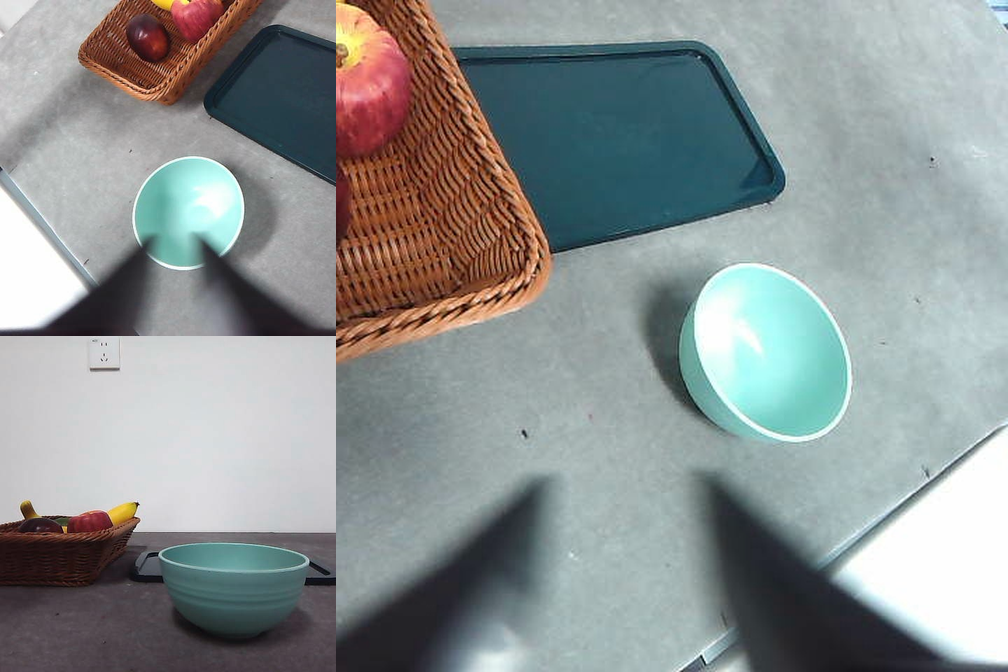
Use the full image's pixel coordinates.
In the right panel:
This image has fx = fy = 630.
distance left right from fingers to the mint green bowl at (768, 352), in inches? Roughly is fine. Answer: From here, 4 inches to the right.
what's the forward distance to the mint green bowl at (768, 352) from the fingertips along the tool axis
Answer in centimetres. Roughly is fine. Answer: I'd say 33 centimetres.
